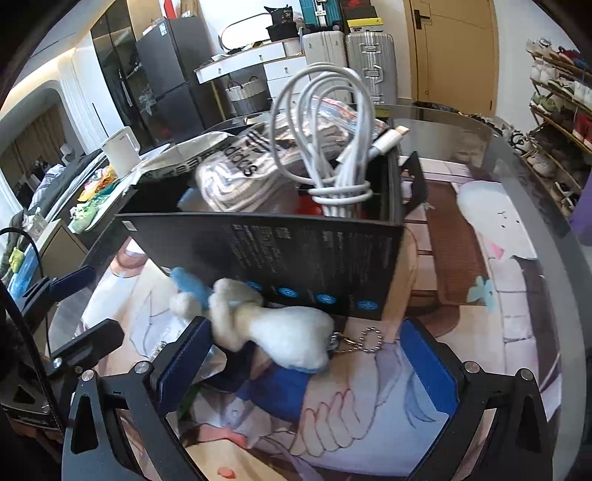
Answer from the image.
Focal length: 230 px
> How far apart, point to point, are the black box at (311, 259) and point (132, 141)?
Looks like 122.6 cm.
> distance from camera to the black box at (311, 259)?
Its depth is about 9.2 cm.
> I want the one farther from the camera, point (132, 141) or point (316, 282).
Point (132, 141) is farther.
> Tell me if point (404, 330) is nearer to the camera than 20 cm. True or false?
True
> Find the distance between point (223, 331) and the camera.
The depth is 10.2 cm.
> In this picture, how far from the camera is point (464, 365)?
Maybe 6.1 cm.
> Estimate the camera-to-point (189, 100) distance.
Roughly 154.2 cm from the viewpoint.
